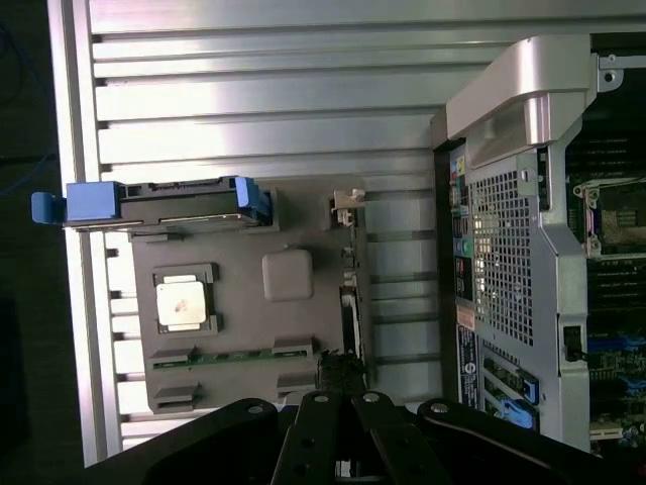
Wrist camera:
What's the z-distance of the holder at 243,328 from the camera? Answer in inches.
14.7 inches
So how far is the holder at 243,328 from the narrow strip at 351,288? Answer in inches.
4.9 inches
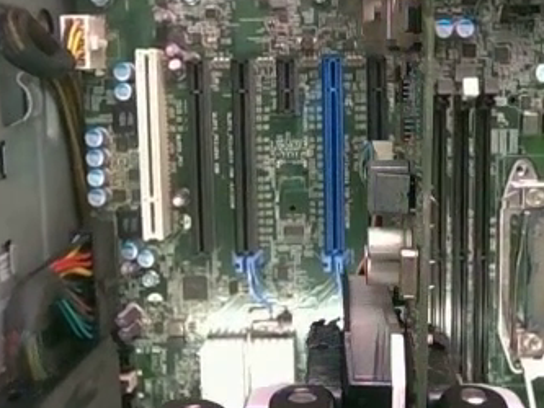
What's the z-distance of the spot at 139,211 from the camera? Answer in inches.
12.2 inches
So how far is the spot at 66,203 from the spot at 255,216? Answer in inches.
3.4 inches
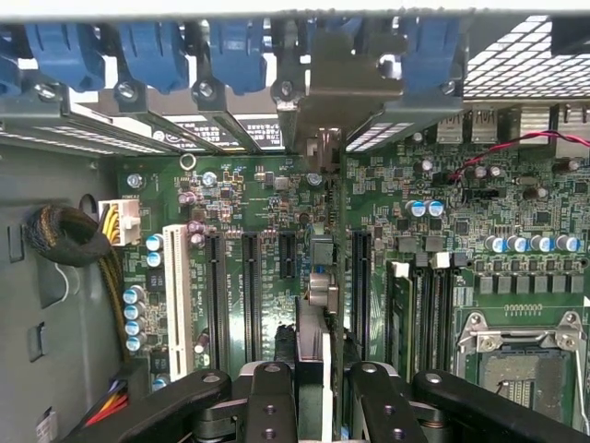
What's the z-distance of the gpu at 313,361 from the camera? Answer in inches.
4.6 inches
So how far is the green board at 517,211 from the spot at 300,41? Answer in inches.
6.9 inches
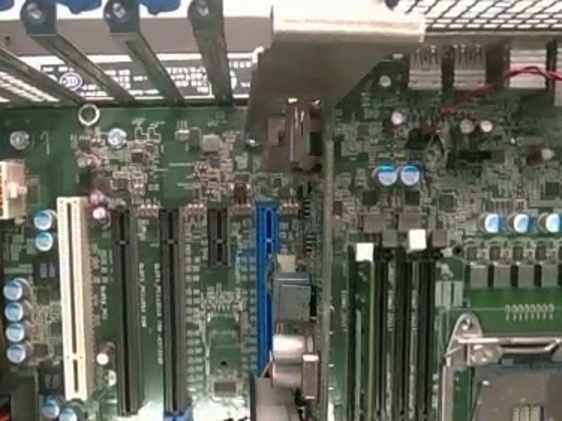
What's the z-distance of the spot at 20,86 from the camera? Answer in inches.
8.1 inches
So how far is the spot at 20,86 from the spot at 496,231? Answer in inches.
7.8 inches
